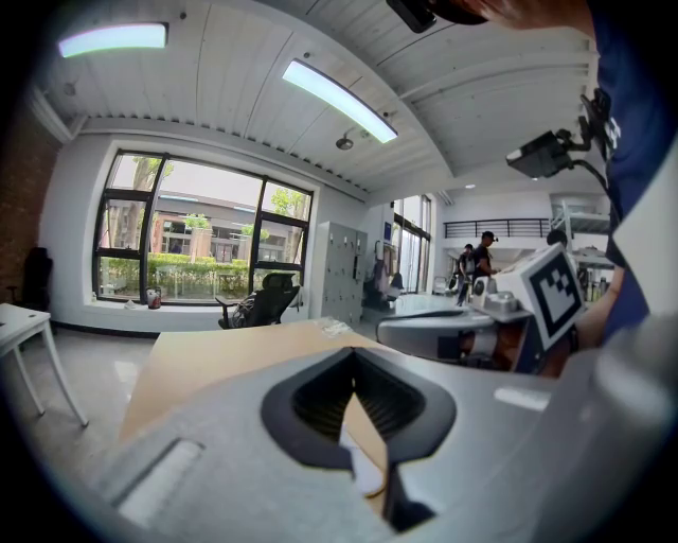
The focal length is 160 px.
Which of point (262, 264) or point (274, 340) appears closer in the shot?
point (274, 340)

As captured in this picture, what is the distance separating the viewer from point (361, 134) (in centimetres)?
160.1

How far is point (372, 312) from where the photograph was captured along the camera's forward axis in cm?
309.5

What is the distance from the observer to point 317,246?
2.506 m

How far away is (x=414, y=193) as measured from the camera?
2.420 m

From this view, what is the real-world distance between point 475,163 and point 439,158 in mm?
707

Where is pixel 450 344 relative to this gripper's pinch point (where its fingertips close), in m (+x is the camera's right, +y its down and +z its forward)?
(0.085, 0.013, 0.006)

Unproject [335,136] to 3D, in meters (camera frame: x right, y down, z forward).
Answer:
(-0.108, -1.668, 1.674)

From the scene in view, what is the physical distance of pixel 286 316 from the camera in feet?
7.691

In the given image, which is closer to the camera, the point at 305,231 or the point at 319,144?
the point at 319,144

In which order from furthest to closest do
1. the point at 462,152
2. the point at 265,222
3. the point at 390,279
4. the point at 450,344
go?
1. the point at 390,279
2. the point at 265,222
3. the point at 462,152
4. the point at 450,344

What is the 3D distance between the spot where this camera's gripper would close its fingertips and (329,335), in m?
0.786

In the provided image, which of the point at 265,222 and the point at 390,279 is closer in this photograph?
the point at 265,222

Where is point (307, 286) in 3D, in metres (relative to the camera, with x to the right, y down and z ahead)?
(-0.607, 0.320, 2.627)

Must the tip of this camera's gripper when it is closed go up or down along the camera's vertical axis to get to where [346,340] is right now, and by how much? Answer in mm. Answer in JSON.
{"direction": "down", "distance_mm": 325}

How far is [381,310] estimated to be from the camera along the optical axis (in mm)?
3199

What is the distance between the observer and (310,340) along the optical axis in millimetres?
740

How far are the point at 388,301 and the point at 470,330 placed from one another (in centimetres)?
375.4

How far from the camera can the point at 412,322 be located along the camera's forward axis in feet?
0.461

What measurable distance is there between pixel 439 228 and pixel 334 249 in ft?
11.961

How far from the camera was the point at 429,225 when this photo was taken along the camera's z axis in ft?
14.451

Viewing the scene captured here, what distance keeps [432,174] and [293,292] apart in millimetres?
2642

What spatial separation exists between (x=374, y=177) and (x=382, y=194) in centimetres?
43.8

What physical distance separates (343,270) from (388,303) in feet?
5.567

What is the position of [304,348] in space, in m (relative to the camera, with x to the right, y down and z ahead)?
(-0.176, 0.362, 0.658)

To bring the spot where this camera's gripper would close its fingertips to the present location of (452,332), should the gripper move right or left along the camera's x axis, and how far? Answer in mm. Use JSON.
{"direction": "right", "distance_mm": 86}

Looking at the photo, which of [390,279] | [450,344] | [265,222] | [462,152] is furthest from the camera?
[390,279]
